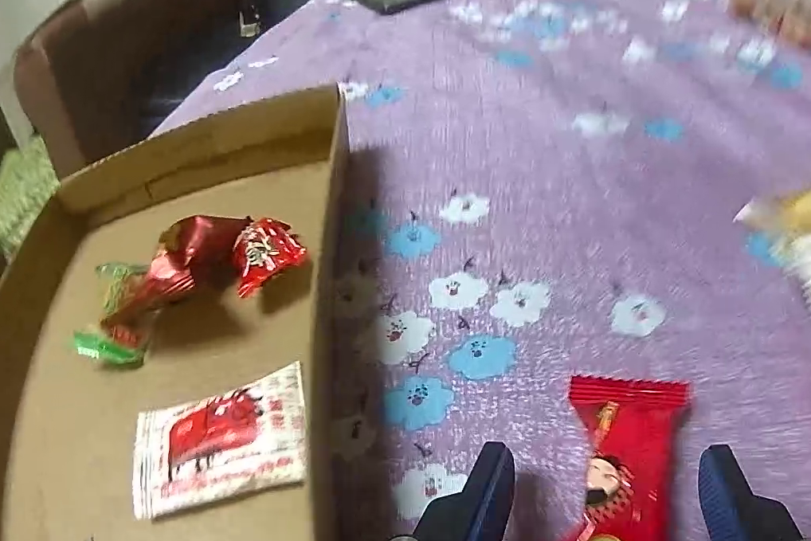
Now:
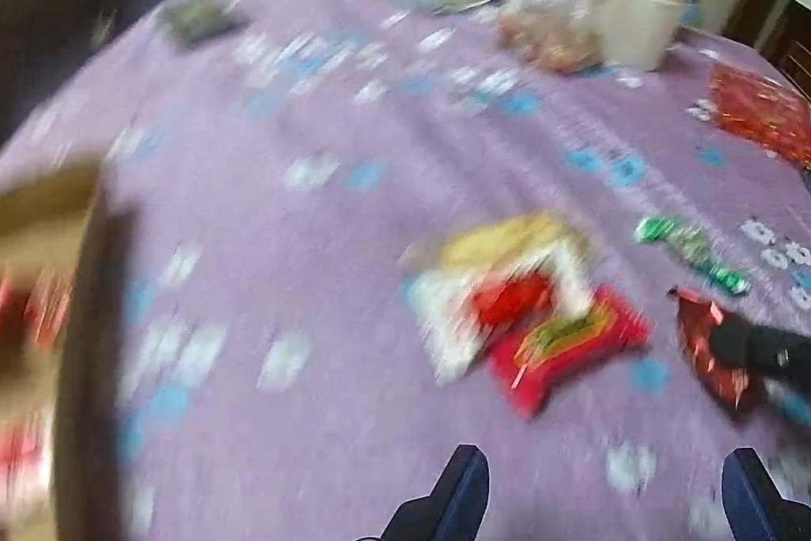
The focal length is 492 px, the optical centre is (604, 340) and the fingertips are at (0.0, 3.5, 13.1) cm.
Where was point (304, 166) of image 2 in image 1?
[591, 120]
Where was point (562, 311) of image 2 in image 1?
out of view
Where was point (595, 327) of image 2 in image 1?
out of view
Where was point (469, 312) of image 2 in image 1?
out of view
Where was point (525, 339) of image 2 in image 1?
out of view
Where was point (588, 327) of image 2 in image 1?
out of view
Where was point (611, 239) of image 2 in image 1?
out of view
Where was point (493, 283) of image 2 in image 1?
out of view
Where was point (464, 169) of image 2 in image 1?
[760, 132]
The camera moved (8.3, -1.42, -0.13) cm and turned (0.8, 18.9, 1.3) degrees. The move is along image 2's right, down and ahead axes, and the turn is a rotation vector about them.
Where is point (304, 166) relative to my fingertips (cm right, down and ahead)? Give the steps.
Same point in image 1: (591, 120)
Lens distortion: too large to triangulate
Depth by eye ≈ 22.9 cm
Right of the camera ≈ -17.0 cm
Down from the camera ≈ -9.9 cm
From the fingertips = (right, down, depth) − fingertips = (-17.0, -9.9, 22.9) − (0.0, 3.5, 13.1) = (-17.0, -13.4, 9.8) cm
If I closed now, would that point be between the fingertips? no
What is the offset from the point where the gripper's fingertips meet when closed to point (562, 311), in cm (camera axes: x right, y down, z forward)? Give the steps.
Same point in image 1: out of view, so can't triangulate
Depth by eye ≈ 21.3 cm
Right of the camera = (x − centre x) × depth / focal length = (562 − 604) × 21.3 / 492 = -1.8 cm
Down from the camera = (y − centre y) × depth / focal length = (311 − 340) × 21.3 / 492 = -1.3 cm
From the fingertips = (right, down, depth) − fingertips = (-1.8, -1.3, 21.3) − (0.0, 3.5, 13.1) = (-1.8, -4.8, 8.2) cm
If I closed now, would that point be between the fingertips? no
